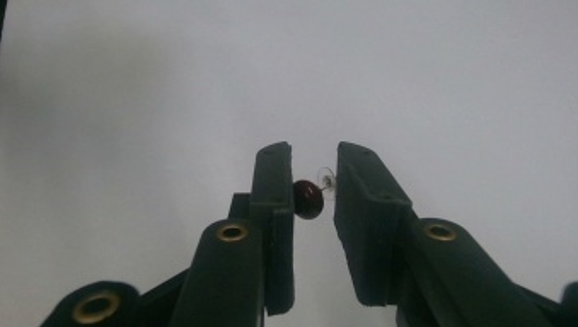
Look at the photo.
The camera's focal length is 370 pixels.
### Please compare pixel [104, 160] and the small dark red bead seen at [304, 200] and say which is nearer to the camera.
The small dark red bead seen at [304, 200]

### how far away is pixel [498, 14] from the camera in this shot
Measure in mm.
309 mm

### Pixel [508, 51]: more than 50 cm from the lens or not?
No

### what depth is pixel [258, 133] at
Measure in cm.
21.8 cm

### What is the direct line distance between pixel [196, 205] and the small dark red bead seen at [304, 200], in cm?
11.0 cm

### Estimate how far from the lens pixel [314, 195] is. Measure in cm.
9.0 cm

